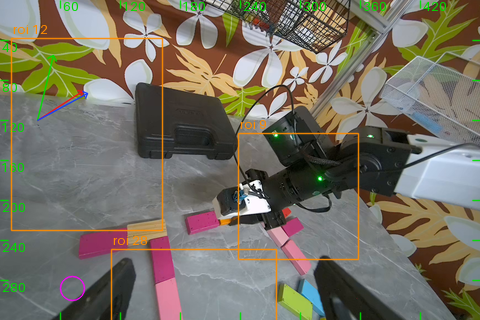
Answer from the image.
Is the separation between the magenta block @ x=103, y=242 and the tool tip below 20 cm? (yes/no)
No

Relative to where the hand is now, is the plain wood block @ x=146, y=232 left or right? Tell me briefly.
Confirmed: left.

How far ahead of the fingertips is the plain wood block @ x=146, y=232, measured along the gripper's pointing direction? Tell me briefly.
Approximately 16.2 cm.

